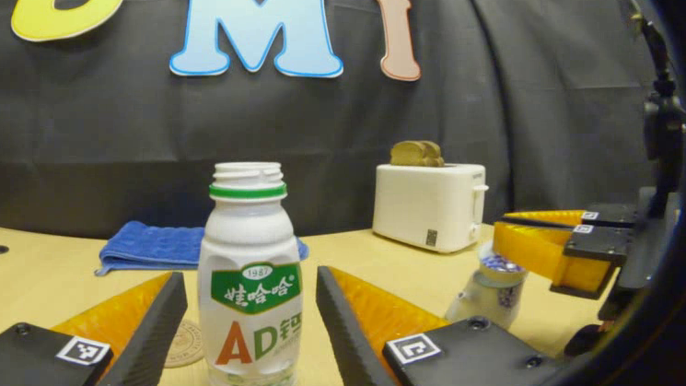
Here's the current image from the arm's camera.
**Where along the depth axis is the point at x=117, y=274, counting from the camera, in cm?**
It's about 34.4 cm away.

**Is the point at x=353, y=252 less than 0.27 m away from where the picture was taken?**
nope

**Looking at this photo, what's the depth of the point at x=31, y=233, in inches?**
Looks like 14.3 in.

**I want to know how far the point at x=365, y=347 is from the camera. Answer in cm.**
It's roughly 9.0 cm from the lens.

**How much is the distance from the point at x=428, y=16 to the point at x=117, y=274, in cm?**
Best guess: 109.5 cm.

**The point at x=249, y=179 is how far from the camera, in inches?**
5.4 in from the camera.

